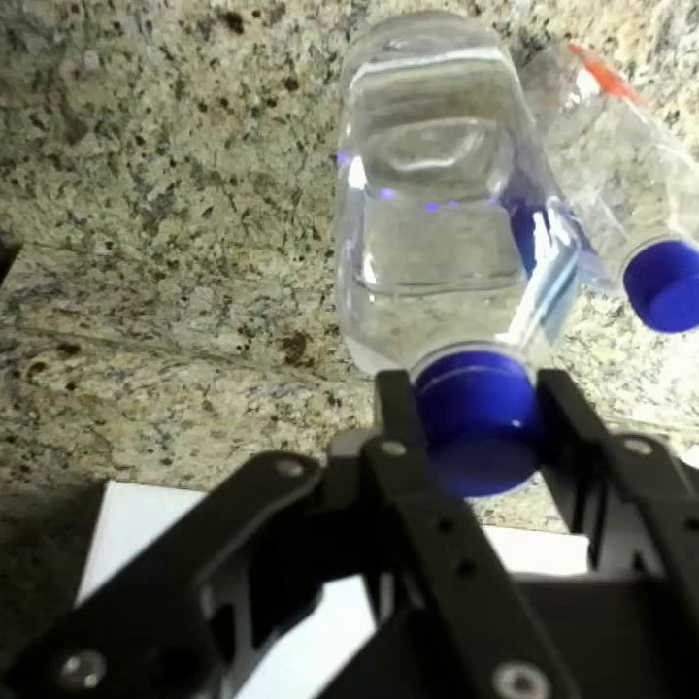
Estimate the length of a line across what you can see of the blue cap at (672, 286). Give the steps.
True size ≈ 3.3 cm
Endpoints: (648, 248), (696, 325)
Size in the image = √((696 − 648)² + (325 − 248)²) = 91 px
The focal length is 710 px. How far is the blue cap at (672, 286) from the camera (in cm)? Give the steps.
Distance = focal length × true size / size in the image = 710 × 3.3 / 91 = 25.7 cm
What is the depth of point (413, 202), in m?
0.195
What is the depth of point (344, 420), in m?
0.386
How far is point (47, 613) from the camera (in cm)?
50.2
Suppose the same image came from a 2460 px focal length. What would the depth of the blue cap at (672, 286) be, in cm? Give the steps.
Distance = focal length × true size / size in the image = 2460 × 3.3 / 91 = 89.2 cm
